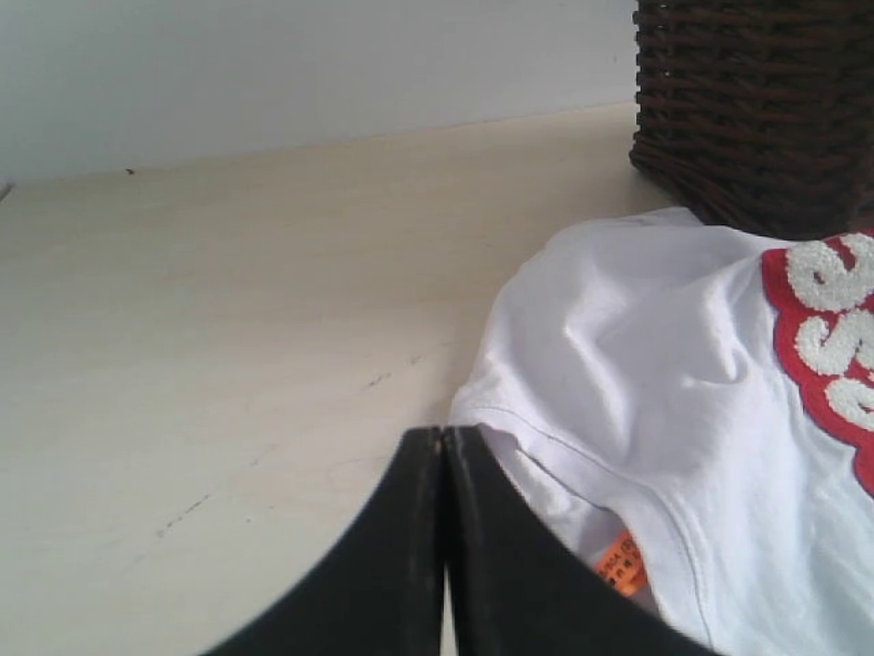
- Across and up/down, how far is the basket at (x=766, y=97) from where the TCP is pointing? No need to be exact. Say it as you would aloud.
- nineteen centimetres to the right and four centimetres up
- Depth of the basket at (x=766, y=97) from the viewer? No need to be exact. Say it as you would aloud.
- thirty-nine centimetres
